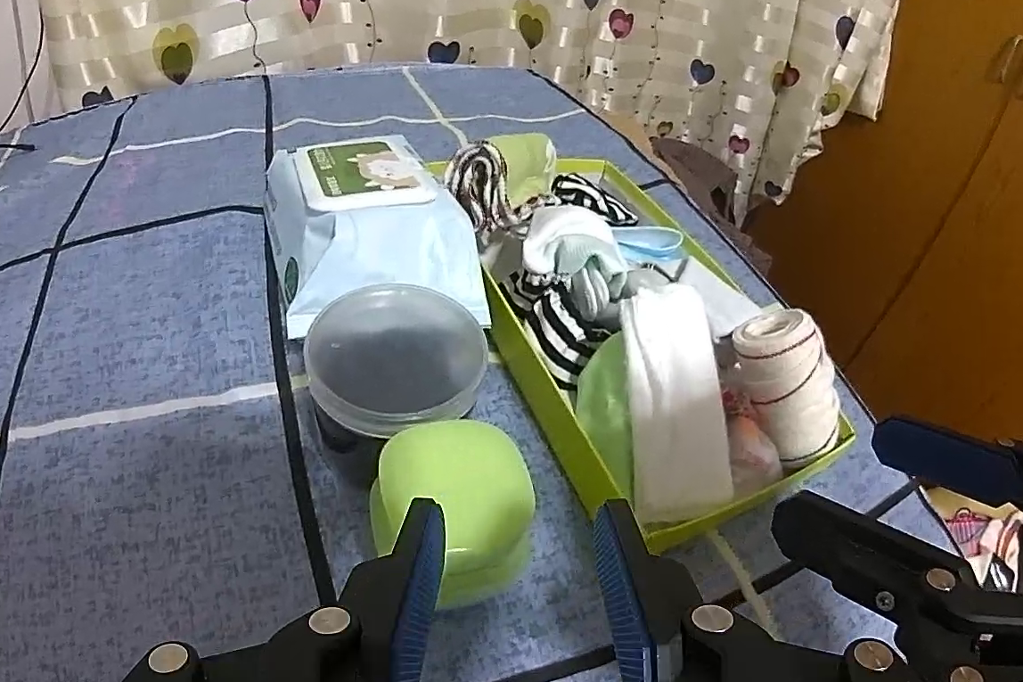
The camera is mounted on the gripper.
**If the camera rolled a full turn around its lens axis, which side of the image would the white cloth at (674, 387) be on, left or right?
A: right
B: left**
A

**After rotating the image 360 degrees, does the wooden wardrobe at (970, 254) appear to the left of the wet wipes pack at (356, 214)?
A: yes
B: no**
B

**After a horizontal flip (left swapped with right), which half of the image would the wooden wardrobe at (970, 254) be in, right or left?
A: left
B: right**
A

**Using a heat-style depth colormap where near is light and far is dark, would the wet wipes pack at (356, 214) or the wooden wardrobe at (970, 254) be the darker patch? Select the wooden wardrobe at (970, 254) or the wet wipes pack at (356, 214).
A: the wooden wardrobe
B: the wet wipes pack**
A

**If this were one lens of a stereo pair, which would show the smaller disparity between left and right images: the wooden wardrobe at (970, 254) or the wet wipes pack at (356, 214)?
A: the wooden wardrobe
B: the wet wipes pack**
A

